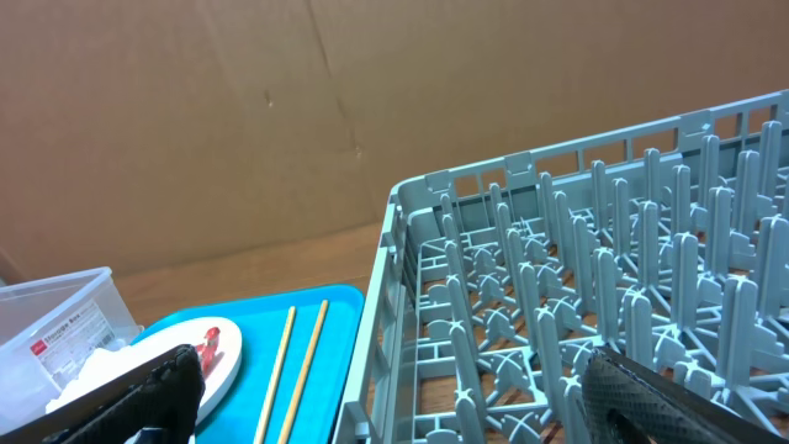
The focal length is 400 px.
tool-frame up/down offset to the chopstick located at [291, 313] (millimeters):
down 218
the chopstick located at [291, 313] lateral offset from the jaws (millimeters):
left 117
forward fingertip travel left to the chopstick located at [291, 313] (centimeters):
30.2
